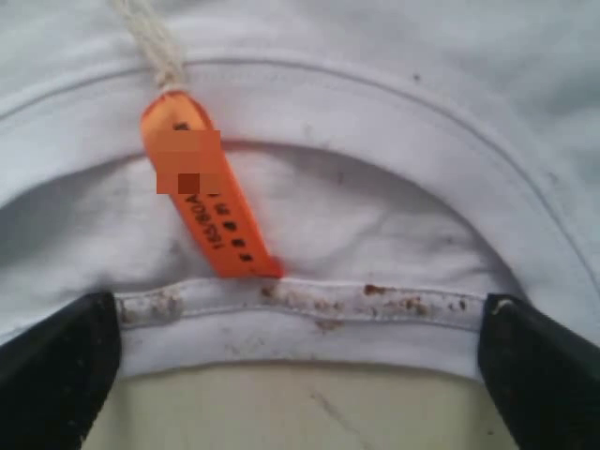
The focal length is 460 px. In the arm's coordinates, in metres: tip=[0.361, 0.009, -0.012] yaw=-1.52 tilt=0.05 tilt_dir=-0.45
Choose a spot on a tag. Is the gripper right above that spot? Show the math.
Tag: at (205, 196)
Where the gripper would land: (304, 327)
Gap right in the image ≈ -0.021 m
Gap up in the image ≈ 0.041 m
Image right, in the arm's axes = (cos(yaw), sin(yaw)) = (cos(-1.52), sin(-1.52)) = (0.051, -0.999)
Image up, in the arm's axes = (-sin(yaw), cos(yaw)) = (0.999, 0.051)
Move = gap right × image right + gap up × image up = -0.021 × (0.051, -0.999) + 0.041 × (0.999, 0.051) = (0.040, 0.023) m
Goal = tip + move = (0.361, 0.009) + (0.040, 0.023) = (0.401, 0.032) m
Length of the move = √(0.040² + 0.023²) = 0.046 m
Lined up (within 0.02 m)? 0.046 ≥ 0.02, so no
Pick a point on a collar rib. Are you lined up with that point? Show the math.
Collar rib: at (309, 309)
Where the gripper would land: (304, 327)
Gap right in the image ≈ 0.000 m
Gap up in the image ≈ 0.009 m
Image right, in the arm's axes = (cos(yaw), sin(yaw)) = (cos(-1.52), sin(-1.52)) = (0.051, -0.999)
Image up, in the arm's axes = (-sin(yaw), cos(yaw)) = (0.999, 0.051)
Move = gap right × image right + gap up × image up = 0.000 × (0.051, -0.999) + 0.009 × (0.999, 0.051) = (0.009, 0.000) m
Goal = tip + move = (0.361, 0.009) + (0.009, 0.000) = (0.370, 0.009) m
Length of the move = √(0.009² + 0.000²) = 0.009 m
Lined up (within 0.02 m)? 0.009 < 0.02, so yes
